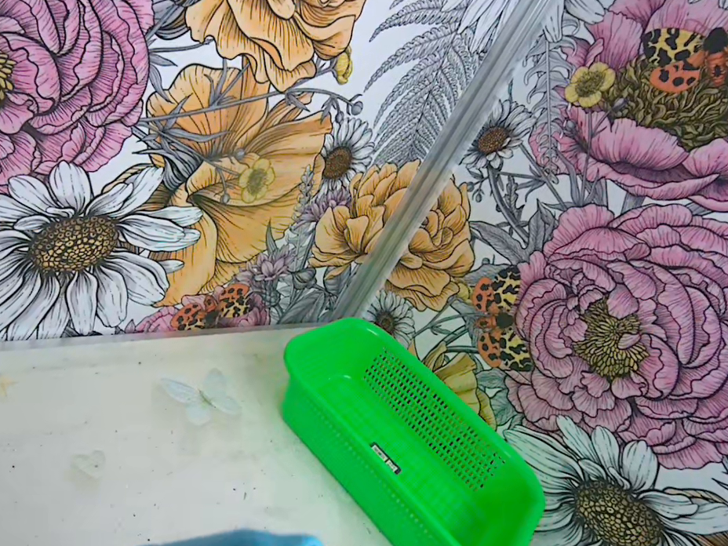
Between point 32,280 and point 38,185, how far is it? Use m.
0.123 m
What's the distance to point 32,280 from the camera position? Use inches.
23.1 in
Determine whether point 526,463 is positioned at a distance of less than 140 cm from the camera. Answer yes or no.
yes
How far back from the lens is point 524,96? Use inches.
34.6 in
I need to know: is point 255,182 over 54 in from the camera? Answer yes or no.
no
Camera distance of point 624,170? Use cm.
79.0 cm
